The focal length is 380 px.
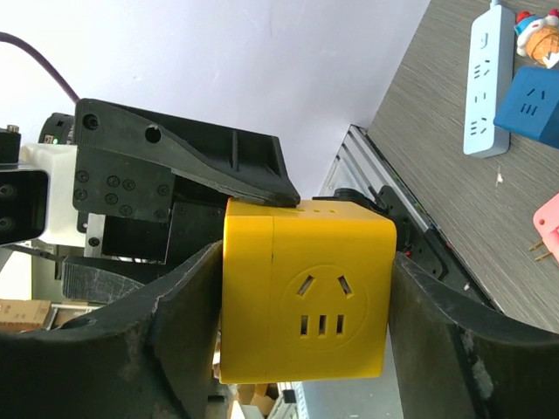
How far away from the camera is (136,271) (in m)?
0.218

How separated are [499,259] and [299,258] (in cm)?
34.9

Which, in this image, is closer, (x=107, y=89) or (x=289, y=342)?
(x=289, y=342)

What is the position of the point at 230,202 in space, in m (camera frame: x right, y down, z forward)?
(-0.019, -0.003, 0.152)

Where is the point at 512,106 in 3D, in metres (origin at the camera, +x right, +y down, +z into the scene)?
(0.216, -0.096, 0.330)

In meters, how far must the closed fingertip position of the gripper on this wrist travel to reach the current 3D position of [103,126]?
0.117

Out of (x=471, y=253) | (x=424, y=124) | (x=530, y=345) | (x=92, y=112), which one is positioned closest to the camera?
(x=530, y=345)

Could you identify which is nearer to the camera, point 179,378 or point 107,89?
point 179,378

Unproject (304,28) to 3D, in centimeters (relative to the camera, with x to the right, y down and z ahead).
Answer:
(4.4, -31.3, 65.0)

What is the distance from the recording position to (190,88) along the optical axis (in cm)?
68.1

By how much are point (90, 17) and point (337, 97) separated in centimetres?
42.7

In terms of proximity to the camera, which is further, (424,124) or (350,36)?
(350,36)

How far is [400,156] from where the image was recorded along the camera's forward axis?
0.591 meters

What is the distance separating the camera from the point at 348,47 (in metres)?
0.679

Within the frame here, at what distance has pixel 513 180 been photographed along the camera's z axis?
38.3cm

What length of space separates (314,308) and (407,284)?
3.3 centimetres

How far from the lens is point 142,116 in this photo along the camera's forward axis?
0.194m

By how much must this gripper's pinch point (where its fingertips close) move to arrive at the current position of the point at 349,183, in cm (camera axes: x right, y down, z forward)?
(12.6, -6.7, 57.6)

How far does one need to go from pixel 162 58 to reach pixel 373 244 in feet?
2.051

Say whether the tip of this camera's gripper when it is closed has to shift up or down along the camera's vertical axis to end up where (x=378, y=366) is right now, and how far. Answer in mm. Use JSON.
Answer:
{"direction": "down", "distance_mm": 37}

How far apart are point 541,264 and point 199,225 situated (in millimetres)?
320

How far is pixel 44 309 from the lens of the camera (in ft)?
11.447

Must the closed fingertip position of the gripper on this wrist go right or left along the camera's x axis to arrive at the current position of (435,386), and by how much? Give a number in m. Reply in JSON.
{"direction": "right", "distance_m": 0.025}

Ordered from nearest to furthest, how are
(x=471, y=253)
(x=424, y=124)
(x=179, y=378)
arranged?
1. (x=179, y=378)
2. (x=471, y=253)
3. (x=424, y=124)

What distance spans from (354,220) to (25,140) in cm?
73.7

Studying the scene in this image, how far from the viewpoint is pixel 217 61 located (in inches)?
26.05

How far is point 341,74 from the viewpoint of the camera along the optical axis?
0.707 meters
